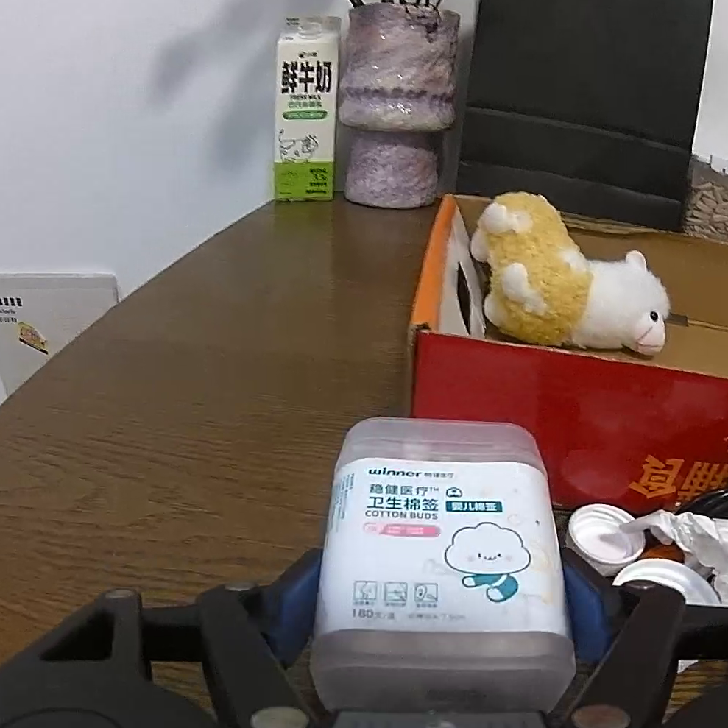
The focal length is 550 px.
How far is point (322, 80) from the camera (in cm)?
53.1
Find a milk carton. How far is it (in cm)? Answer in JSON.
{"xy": [305, 63], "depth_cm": 51.6}
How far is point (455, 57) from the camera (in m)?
0.523
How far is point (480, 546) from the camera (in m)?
0.130
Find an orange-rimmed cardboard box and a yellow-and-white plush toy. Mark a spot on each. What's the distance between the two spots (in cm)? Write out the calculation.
Orange-rimmed cardboard box: at (632, 432), depth ≈ 18.8 cm
Yellow-and-white plush toy: at (550, 296), depth ≈ 29.5 cm
Offset across the image ≈ 7.4 cm
Depth offset = 29.5 − 18.8 = 10.7 cm
Total distance = √(offset across the image² + depth offset²) = √(7.4² + 10.7²) = 13.0 cm
